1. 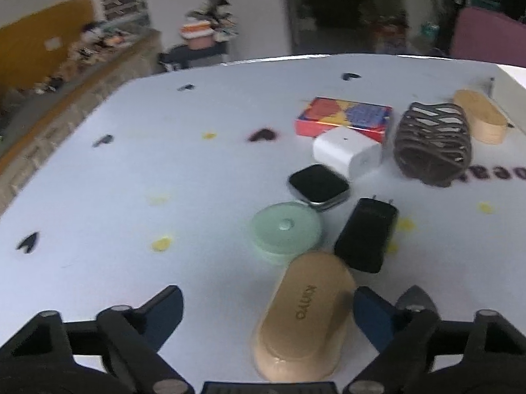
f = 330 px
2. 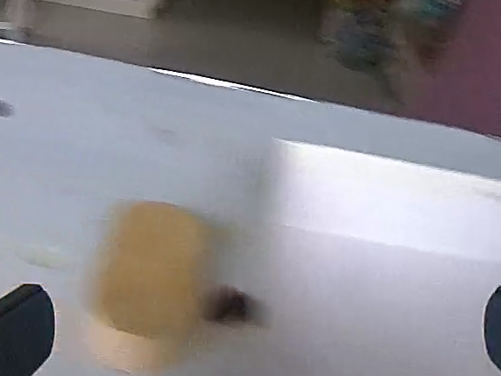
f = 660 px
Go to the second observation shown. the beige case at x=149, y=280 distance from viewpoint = 27 cm.
